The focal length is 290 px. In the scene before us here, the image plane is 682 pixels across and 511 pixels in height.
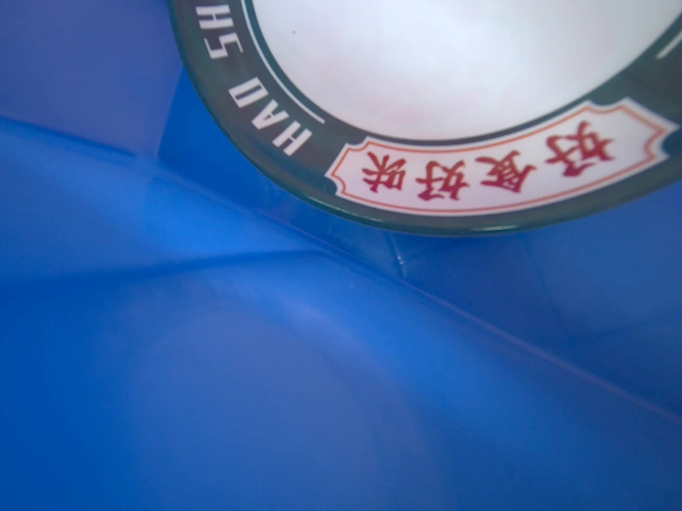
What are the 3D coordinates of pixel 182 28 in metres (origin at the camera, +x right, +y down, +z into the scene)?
(-0.053, -0.071, 0.091)

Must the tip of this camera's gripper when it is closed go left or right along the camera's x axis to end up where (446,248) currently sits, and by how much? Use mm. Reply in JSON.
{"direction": "right", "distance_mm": 37}

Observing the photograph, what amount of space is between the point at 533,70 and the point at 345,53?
53 millimetres

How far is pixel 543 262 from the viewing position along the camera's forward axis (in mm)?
84

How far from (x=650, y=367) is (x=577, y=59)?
0.256 ft

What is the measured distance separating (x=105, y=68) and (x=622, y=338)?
18.1 cm

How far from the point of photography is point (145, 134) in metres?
0.12

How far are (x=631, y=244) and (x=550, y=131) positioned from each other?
3.7 centimetres

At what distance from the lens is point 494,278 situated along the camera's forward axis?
0.289 ft

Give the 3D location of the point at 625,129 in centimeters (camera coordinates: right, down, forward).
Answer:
(6.5, -2.7, 6.6)

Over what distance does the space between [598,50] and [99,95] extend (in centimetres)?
15.3

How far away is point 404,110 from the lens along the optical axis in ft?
0.28

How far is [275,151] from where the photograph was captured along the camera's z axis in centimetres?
8.5

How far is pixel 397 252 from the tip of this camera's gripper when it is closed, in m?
0.05

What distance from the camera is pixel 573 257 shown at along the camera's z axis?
0.270 ft

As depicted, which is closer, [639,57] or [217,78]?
[639,57]

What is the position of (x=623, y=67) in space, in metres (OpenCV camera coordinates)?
(0.068, -0.043, 0.069)

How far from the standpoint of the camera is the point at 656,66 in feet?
0.21

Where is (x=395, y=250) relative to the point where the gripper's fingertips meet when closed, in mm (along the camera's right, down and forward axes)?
(22, -48, 0)

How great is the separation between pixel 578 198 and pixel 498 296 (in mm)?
33

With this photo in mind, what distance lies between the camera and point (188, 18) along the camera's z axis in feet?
0.30

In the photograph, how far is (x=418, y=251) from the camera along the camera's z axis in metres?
0.09

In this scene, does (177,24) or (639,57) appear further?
(177,24)
